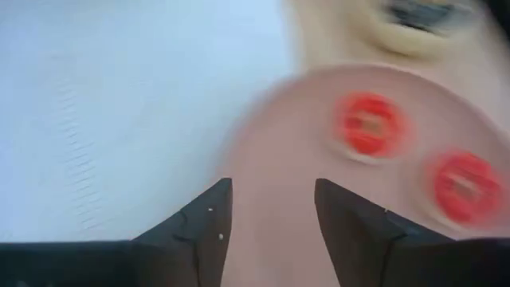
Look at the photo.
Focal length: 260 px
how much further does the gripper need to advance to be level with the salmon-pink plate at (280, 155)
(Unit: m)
about 0.07 m
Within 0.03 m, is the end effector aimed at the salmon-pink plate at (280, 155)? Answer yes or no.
yes
